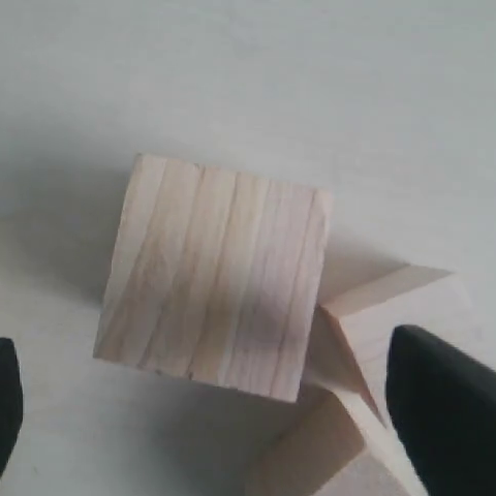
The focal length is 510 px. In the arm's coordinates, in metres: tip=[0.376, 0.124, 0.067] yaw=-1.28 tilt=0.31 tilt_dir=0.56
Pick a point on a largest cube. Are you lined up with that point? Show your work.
Largest cube: pixel (213, 283)
Where the gripper would land: (205, 344)
Error right in the image ≈ 0.002 m
Error up in the image ≈ 0.017 m
Image right, in the arm's axes = (cos(yaw), sin(yaw)) = (cos(-1.28), sin(-1.28)) = (0.287, -0.958)
Image up, in the arm's axes = (-sin(yaw), cos(yaw)) = (0.958, 0.287)
Move = error right × image right + error up × image up = 0.002 × (0.287, -0.958) + 0.017 × (0.958, 0.287) = (0.017, 0.003) m
Target = tip + move = (0.376, 0.124) + (0.017, 0.003) = (0.393, 0.127) m
Distance to move = √(0.017² + 0.003²) = 0.017 m
Lined up (within 0.02 m)? 0.017 < 0.02, so yes
